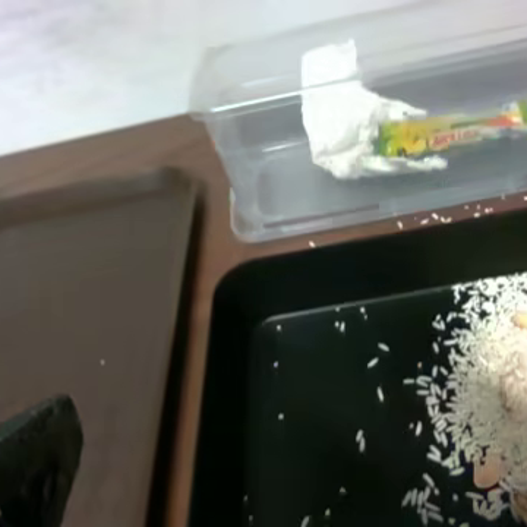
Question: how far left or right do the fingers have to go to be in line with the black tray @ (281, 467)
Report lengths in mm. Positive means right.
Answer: -11

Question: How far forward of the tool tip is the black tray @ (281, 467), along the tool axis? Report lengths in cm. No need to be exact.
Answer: 9

